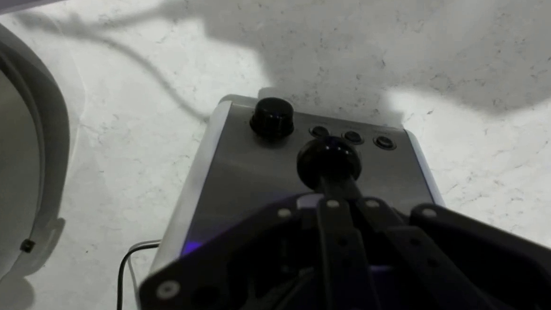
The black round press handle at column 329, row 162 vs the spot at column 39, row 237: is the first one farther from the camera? no
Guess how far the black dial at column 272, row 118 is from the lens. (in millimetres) roughly 219 mm
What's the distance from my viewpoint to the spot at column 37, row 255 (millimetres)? roughly 439 mm
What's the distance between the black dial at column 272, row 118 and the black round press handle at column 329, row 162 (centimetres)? roughly 6.4 cm
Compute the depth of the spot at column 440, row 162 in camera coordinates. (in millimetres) roughly 304 mm
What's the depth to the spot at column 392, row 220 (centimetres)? roughly 11.7 cm
